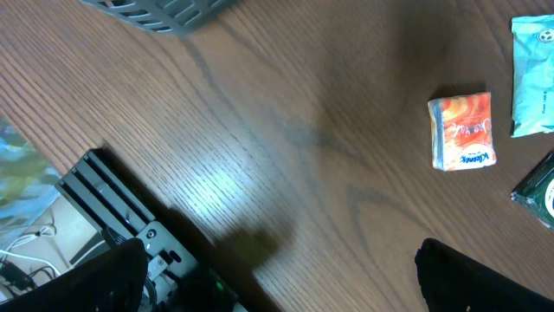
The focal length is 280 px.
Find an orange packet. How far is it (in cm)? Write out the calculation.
Pixel: (460, 113)
Edges: (458, 96), (465, 168)
Span in pixels = √((465 − 458)² + (168 − 96)²) = 72 px
Actual span ≈ 7.1 cm
Distance = focal length × actual span / span in pixels = 280 × 7.1 / 72 = 27.6 cm
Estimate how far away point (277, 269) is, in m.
0.322
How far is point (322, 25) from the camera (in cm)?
30.2
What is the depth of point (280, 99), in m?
0.309
